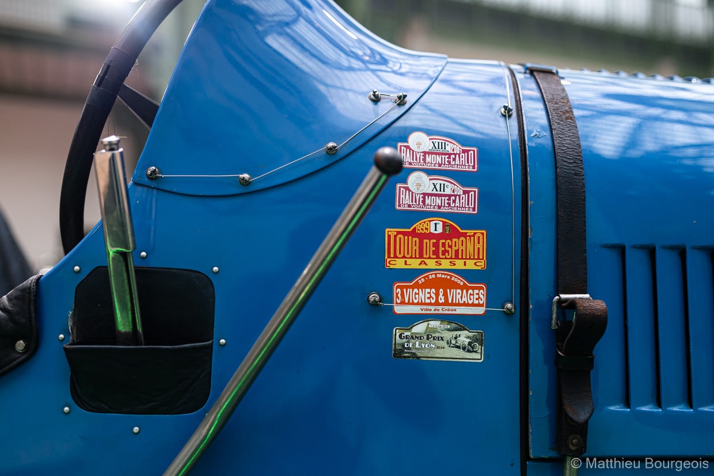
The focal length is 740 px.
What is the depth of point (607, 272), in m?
0.847
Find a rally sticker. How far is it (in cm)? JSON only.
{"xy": [436, 246], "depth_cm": 83.4}
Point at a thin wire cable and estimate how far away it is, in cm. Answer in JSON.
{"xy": [293, 162], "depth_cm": 83.9}
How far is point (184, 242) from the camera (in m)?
0.831
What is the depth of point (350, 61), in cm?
91.2
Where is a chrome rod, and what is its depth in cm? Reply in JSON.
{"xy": [118, 240], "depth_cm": 73.4}
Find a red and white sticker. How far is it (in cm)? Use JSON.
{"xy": [440, 295], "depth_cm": 83.1}
